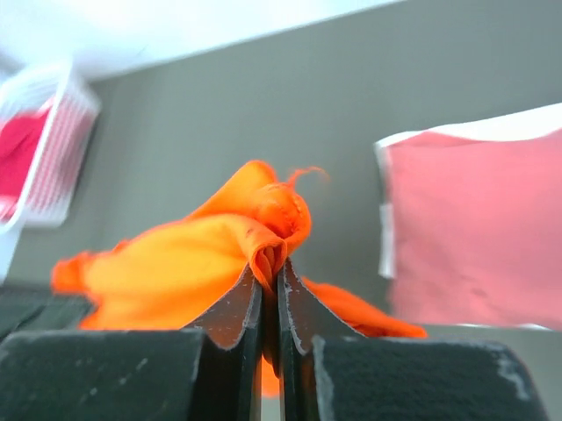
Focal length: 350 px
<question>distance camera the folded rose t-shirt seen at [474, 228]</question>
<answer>approx. 0.331 metres</answer>
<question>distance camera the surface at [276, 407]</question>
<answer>approx. 0.407 metres</answer>
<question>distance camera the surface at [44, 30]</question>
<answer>approx. 0.640 metres</answer>
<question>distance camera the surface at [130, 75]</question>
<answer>approx. 0.729 metres</answer>
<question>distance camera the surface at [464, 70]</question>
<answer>approx. 0.432 metres</answer>
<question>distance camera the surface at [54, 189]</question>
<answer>approx. 0.658 metres</answer>
